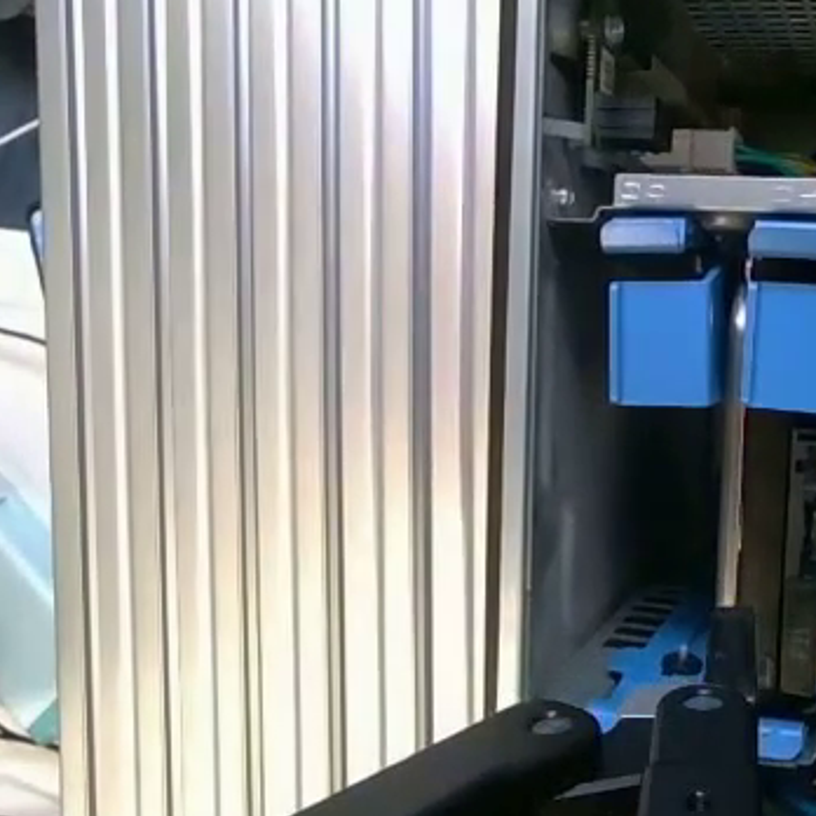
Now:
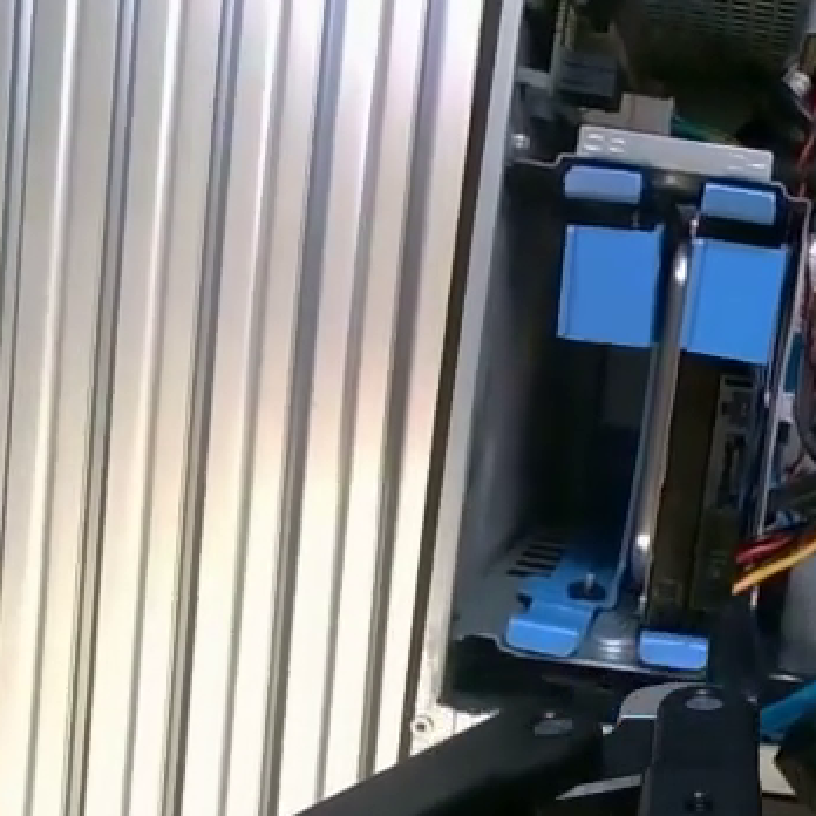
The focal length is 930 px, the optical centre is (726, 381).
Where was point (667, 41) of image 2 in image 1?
[735, 65]
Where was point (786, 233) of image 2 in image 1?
out of view
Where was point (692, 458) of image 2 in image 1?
[769, 522]
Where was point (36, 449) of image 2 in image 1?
[195, 527]
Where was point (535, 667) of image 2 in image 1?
hidden
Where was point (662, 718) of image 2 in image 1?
on the gripper
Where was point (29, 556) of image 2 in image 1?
[197, 629]
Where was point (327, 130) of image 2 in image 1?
[424, 198]
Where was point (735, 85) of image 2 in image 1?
out of view
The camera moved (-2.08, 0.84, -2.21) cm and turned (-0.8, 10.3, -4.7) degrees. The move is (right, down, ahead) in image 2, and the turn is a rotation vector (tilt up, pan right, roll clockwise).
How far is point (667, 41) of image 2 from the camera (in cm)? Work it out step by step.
In image 1: (735, 65)
Lens distortion: small
Without the rotation = (735, 65) rotated by (0.8, -10.3, 4.7) degrees = (593, 41)
Shift in x = 593 - 667 = -74 px
Pixels from centre = 593 - 726 = -133 px
Depth = (focal length * move right - pixels from centre * move ahead) / shift = (930 * (-2.08) - (-133) * (-2.21)) / (-74) = (-1934.4 - 293.93) / (-74) = -2228.33 / (-74) = 30.1 cm
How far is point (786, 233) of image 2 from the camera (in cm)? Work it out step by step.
In image 1: out of view, so can't triangulate
Depth by eye ≈ 21.5 cm
